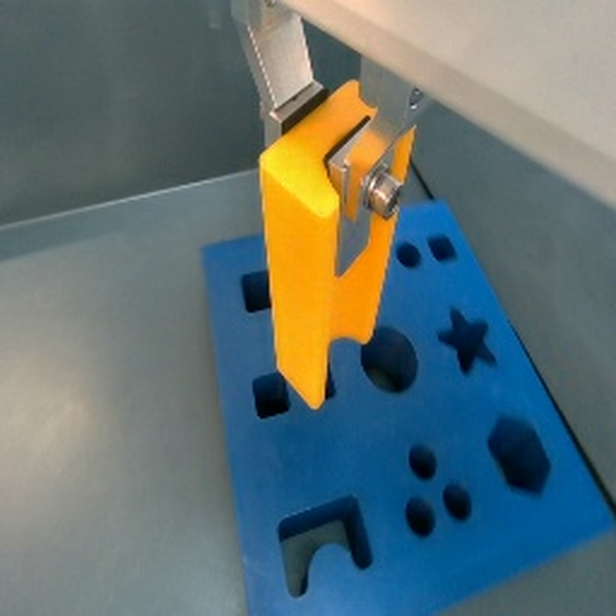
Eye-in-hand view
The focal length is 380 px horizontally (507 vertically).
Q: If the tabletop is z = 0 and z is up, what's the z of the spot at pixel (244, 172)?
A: It's 0.0 centimetres up.
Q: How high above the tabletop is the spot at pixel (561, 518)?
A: It's 4.9 centimetres up.
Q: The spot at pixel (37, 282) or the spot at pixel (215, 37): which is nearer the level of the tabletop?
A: The spot at pixel (37, 282) is lower.
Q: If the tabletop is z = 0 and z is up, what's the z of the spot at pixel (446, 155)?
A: Its height is 3.6 centimetres.
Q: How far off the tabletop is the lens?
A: It's 28.0 centimetres up.
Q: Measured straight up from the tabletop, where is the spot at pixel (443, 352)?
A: It's 4.9 centimetres up.
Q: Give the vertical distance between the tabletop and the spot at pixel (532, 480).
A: It's 3.4 centimetres up.
